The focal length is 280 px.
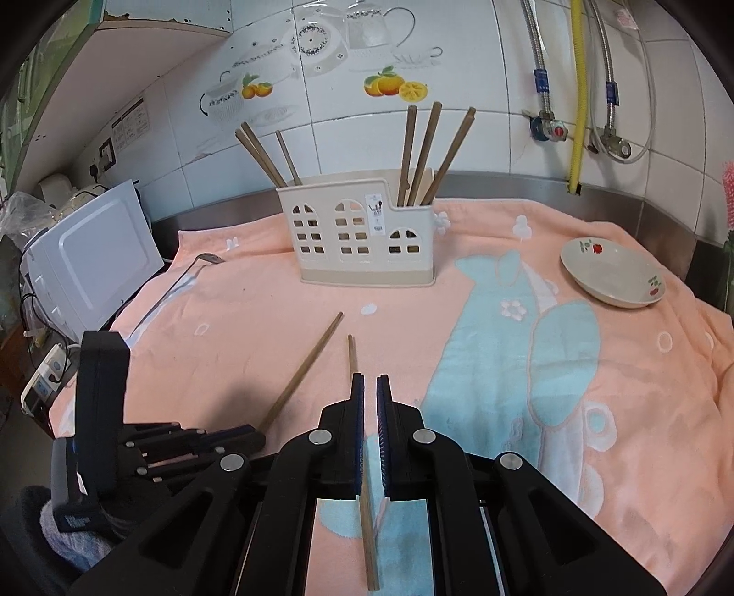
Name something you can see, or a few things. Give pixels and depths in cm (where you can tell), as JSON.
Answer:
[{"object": "holder", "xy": [362, 239], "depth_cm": 33.3}, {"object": "white dish", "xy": [613, 272]}, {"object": "white microwave", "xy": [92, 256]}, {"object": "metal slotted spoon", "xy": [211, 258], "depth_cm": 47.1}, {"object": "towel", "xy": [642, 390]}, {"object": "chopstick", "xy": [312, 358], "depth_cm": 28.2}]

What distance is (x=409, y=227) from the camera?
0.31 meters

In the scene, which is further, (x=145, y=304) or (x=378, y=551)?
(x=145, y=304)

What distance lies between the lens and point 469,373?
0.24 meters

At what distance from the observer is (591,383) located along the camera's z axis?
196mm

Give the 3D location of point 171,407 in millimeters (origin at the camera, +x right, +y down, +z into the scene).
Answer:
(-212, 104, 241)

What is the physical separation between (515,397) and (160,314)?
0.50 metres

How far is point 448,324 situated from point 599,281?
249 mm

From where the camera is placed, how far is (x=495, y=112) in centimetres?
33.1

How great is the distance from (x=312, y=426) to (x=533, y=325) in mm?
250

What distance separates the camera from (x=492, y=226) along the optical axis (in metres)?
0.42

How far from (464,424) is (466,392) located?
0.105ft

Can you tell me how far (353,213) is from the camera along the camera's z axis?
313mm

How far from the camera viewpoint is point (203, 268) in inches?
18.70

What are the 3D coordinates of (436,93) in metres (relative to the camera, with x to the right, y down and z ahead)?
(0.109, -0.341, 0.334)

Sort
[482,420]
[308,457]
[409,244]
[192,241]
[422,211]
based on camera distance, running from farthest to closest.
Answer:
[192,241] > [409,244] > [422,211] > [482,420] > [308,457]

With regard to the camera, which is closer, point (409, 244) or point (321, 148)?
point (409, 244)

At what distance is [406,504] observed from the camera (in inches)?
6.25
